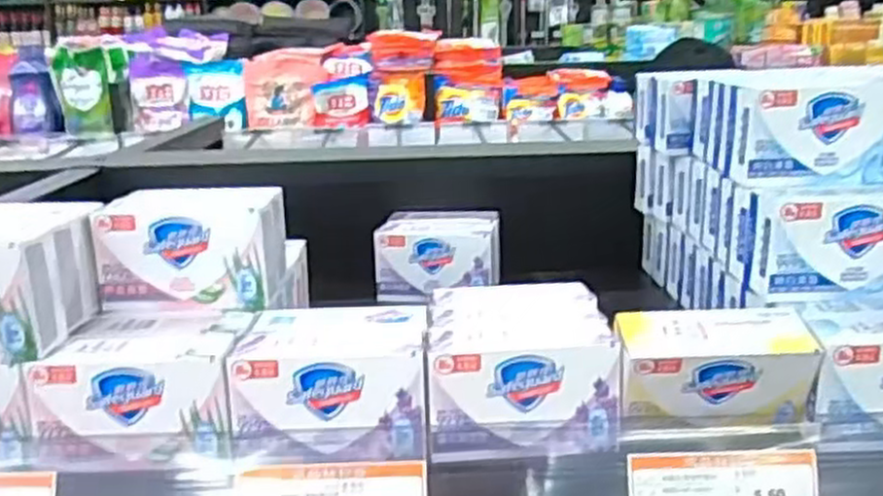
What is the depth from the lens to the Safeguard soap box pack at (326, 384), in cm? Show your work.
Edges: (227, 384), (424, 384)
Actual span parallel to the image plane ≈ 10.8 cm
Apparent span = 424 - 227 = 197 px
Focal length ≈ 770 px
Depth = focal length · actual span / apparent span = 770 · 10.8 / 197 = 42.2 cm
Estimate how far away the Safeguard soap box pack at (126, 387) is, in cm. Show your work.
Edges: (25, 390), (226, 385)
Actual span parallel to the image plane ≈ 10.9 cm
Apparent span = √((226 - 25)² + (390 - 385)²) = 201 px
Depth = focal length · actual span / apparent span = 770 · 10.9 / 201 = 41.8 cm
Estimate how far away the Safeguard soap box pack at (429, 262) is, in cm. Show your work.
Edges: (374, 257), (500, 257)
Actual span parallel to the image plane ≈ 11.2 cm
Apparent span = 500 - 374 = 126 px
Depth = focal length · actual span / apparent span = 770 · 11.2 / 126 = 68.4 cm
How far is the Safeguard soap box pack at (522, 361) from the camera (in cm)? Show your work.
Edges: (427, 370), (620, 370)
Actual span parallel to the image plane ≈ 11.0 cm
Apparent span = 620 - 427 = 193 px
Depth = focal length · actual span / apparent span = 770 · 11.0 / 193 = 43.9 cm
